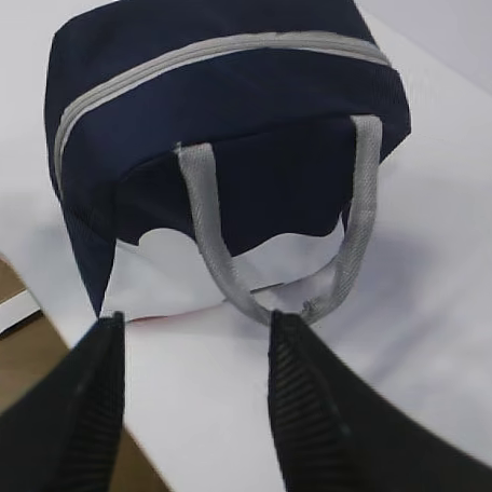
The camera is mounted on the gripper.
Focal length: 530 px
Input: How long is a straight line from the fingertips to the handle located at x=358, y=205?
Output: 222 mm
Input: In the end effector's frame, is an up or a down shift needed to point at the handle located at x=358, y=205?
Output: down
